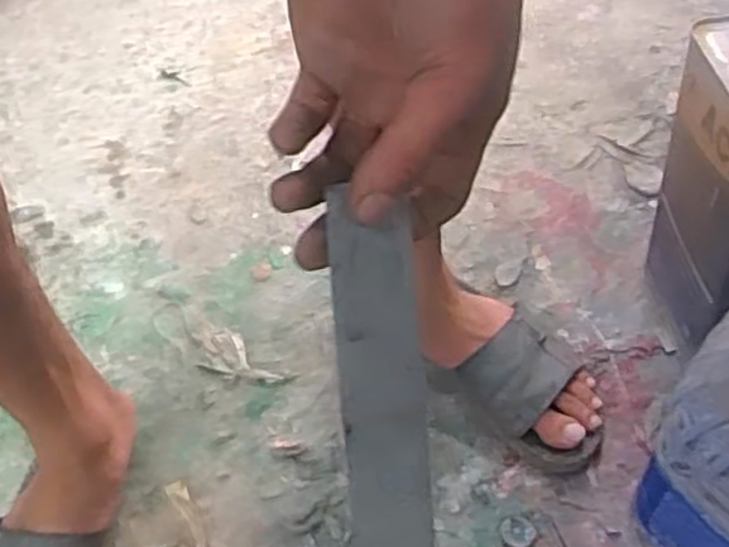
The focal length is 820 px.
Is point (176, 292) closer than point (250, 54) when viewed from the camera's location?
Yes

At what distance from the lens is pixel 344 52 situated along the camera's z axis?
0.313m

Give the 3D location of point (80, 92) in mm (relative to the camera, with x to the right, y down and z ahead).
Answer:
(-367, -235, 1075)

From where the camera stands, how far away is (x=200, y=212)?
92.9cm

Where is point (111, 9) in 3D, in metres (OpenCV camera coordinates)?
(-0.363, -0.381, 1.188)

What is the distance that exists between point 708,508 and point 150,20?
0.974 metres

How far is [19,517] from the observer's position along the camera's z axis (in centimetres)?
67.5

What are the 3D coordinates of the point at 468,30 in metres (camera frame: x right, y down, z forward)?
(0.034, -0.079, 0.261)

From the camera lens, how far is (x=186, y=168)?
0.980 m

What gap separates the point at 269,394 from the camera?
0.788 m

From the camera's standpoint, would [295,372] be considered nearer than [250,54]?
Yes

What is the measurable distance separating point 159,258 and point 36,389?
0.311m

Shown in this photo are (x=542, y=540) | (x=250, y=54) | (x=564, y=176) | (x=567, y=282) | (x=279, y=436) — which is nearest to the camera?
(x=542, y=540)

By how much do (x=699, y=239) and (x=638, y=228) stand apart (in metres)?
0.200

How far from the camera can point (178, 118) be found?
1.025 metres

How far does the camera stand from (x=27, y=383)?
597 mm

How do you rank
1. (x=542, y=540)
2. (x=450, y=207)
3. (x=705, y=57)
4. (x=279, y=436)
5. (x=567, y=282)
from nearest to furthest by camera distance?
1. (x=450, y=207)
2. (x=705, y=57)
3. (x=542, y=540)
4. (x=279, y=436)
5. (x=567, y=282)

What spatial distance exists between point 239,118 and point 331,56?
75.2 centimetres

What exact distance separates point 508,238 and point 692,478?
407 mm

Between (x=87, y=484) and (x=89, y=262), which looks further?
(x=89, y=262)

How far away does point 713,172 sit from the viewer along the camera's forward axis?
62.8 cm

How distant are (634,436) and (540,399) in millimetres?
98

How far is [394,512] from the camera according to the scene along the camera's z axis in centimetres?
33.4
